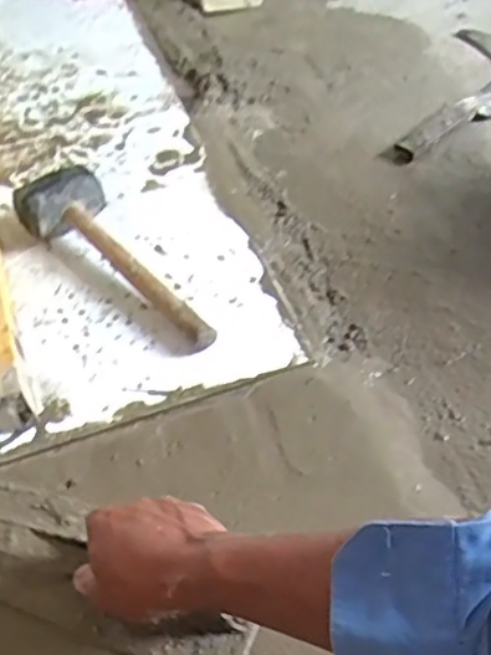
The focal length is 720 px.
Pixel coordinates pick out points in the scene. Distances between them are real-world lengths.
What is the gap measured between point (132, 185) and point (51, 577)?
0.50 metres

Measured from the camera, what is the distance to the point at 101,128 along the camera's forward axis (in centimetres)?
100.0

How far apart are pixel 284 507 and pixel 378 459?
3.96 inches

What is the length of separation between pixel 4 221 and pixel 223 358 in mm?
352

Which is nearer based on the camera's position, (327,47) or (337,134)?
(337,134)

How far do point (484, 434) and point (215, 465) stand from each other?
0.837 ft

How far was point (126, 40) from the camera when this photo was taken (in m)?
1.15

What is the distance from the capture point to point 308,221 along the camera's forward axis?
87.4cm

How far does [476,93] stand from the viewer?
40.32 inches

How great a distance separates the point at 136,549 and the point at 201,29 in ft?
3.14

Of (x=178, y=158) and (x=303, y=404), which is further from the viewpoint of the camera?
(x=178, y=158)

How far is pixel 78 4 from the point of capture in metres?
1.23

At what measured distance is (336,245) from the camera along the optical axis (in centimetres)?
85.0

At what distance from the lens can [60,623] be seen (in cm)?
54.5

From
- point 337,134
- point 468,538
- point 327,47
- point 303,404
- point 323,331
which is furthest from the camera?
point 327,47

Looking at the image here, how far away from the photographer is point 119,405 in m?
0.69

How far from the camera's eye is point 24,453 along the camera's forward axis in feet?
2.18

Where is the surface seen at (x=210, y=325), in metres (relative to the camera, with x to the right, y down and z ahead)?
(-0.034, -0.001, 0.737)

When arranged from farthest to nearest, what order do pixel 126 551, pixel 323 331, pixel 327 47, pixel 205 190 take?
pixel 327 47
pixel 205 190
pixel 323 331
pixel 126 551

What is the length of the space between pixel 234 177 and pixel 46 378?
34.3 cm

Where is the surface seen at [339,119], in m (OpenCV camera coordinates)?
(0.134, -0.286, 1.035)

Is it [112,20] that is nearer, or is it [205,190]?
[205,190]

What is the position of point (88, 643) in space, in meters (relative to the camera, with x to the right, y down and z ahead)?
(-0.119, 0.239, 0.532)
